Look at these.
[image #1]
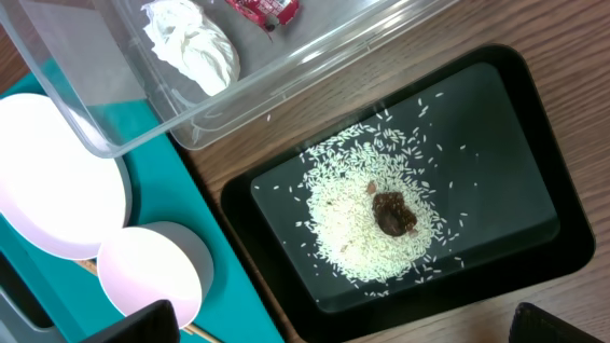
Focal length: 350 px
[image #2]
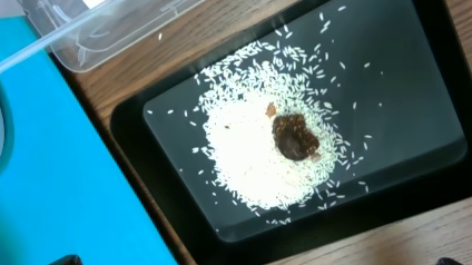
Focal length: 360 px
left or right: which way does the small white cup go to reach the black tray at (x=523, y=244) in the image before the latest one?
right
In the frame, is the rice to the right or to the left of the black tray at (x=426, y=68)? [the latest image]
left
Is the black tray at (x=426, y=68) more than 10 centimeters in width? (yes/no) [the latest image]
yes
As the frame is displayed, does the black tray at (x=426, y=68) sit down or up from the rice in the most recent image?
up
